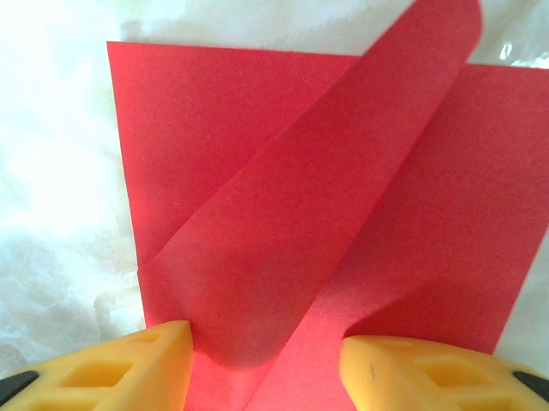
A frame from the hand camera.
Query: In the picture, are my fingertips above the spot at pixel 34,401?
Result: Yes.
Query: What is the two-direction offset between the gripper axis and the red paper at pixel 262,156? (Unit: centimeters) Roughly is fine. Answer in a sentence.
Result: The gripper is lined up with the red paper at pixel 262,156 once it moves 0 centimetres left and 5 centimetres up.
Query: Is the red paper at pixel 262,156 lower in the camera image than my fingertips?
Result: No.
